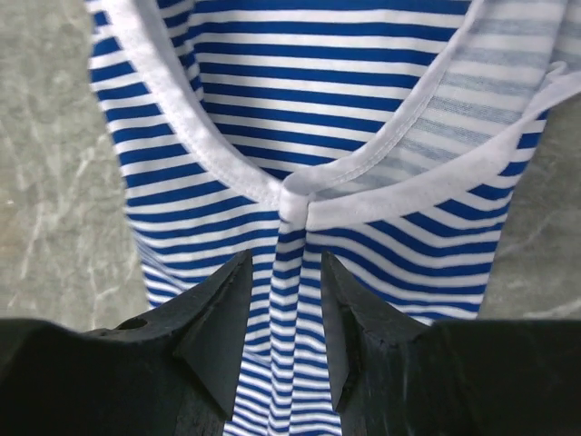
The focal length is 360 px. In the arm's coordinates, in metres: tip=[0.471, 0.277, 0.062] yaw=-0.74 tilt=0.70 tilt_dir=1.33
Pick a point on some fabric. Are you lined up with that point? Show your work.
Fabric: pixel (366, 131)
Going straight down, the gripper lands at: (298, 248)
Gap right in the image ≈ 0.026 m
Gap up in the image ≈ 0.052 m
Image right, in the arm's axes = (cos(yaw), sin(yaw)) = (cos(-0.74), sin(-0.74)) = (0.738, -0.674)
Image up, in the arm's axes = (-sin(yaw), cos(yaw)) = (0.674, 0.738)
Move = gap right · image right + gap up · image up = 0.026 · (0.738, -0.674) + 0.052 · (0.674, 0.738) = (0.054, 0.021) m
Target = tip + move = (0.471, 0.277) + (0.054, 0.021) = (0.525, 0.298) m
Length of the move = √(0.054² + 0.021²) = 0.058 m
Lined up (within 0.02 m)? 0.058 ≥ 0.02, so no
